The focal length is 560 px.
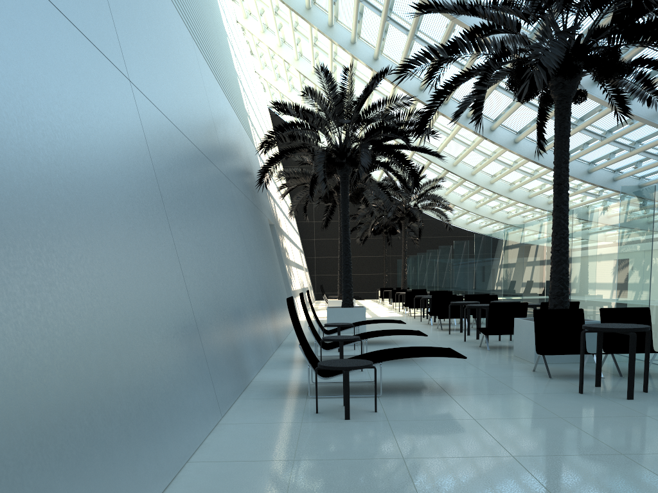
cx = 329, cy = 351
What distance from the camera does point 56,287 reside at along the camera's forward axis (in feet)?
9.38

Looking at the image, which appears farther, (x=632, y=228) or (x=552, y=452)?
(x=632, y=228)

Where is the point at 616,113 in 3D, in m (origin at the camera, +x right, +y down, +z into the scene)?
(5.28, -4.36, 10.29)

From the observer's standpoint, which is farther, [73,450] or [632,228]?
[632,228]

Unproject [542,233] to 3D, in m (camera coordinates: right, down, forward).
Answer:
(4.86, -2.67, 12.74)

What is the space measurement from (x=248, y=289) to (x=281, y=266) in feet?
30.6

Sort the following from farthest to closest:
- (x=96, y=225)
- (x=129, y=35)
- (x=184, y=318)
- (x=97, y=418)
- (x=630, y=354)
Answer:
(x=630, y=354) > (x=129, y=35) > (x=184, y=318) > (x=96, y=225) > (x=97, y=418)

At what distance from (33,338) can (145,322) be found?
4.95 feet

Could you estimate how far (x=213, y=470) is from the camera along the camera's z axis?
4.01 meters

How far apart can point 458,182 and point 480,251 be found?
1327 centimetres

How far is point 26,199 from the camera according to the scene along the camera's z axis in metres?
2.78

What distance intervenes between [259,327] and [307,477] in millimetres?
5893

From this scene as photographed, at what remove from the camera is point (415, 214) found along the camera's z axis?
26947 millimetres

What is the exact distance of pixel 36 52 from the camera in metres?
3.30

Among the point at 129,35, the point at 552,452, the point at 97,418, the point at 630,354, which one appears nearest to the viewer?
the point at 97,418

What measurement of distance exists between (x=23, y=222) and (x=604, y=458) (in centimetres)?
402

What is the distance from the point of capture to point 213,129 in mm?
9772

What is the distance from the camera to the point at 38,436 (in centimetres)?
239

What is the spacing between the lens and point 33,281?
2651mm

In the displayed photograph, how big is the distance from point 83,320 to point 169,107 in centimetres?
448

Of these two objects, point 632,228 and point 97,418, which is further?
point 632,228

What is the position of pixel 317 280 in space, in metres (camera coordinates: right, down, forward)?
(-0.83, -4.88, 39.16)

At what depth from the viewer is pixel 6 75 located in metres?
2.87
